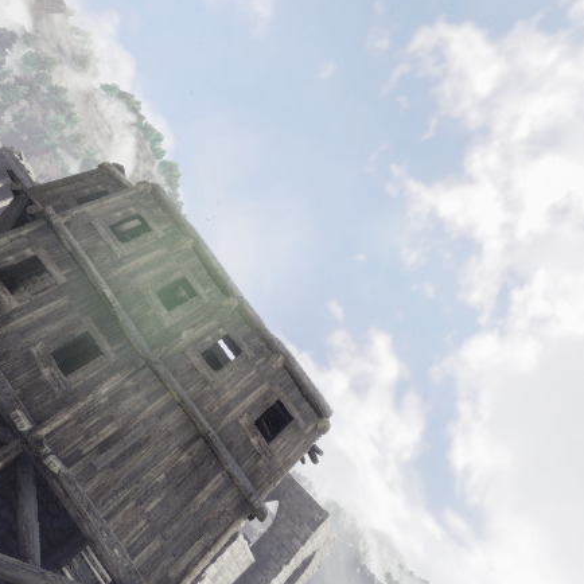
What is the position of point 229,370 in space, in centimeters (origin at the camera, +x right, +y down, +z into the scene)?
(-166, 209, 1251)

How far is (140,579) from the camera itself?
1062 cm

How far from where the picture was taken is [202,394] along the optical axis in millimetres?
12155

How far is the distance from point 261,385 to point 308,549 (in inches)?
800

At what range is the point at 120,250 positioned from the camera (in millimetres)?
12617

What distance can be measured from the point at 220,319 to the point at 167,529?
506 centimetres

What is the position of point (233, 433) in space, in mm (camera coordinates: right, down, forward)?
(-1457, 3629, 12093)

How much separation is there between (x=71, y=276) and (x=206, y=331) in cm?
372

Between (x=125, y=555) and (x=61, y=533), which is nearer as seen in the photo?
(x=125, y=555)

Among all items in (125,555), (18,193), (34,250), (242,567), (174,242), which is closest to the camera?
(125,555)

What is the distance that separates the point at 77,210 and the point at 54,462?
6.34m

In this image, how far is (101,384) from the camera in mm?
11488

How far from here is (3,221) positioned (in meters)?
14.1

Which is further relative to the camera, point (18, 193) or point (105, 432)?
point (18, 193)

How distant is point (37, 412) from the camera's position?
10971 mm

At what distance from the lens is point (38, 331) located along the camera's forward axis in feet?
37.6

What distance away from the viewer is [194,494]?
11400mm

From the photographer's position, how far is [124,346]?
12.0 meters

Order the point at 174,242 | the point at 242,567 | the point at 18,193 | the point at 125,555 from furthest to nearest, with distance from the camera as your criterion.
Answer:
the point at 242,567
the point at 18,193
the point at 174,242
the point at 125,555

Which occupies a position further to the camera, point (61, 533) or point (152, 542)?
point (61, 533)

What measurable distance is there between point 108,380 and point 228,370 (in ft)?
9.49

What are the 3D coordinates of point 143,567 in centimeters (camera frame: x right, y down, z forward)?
(-316, 592, 1073)

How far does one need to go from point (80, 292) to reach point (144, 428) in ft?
12.6
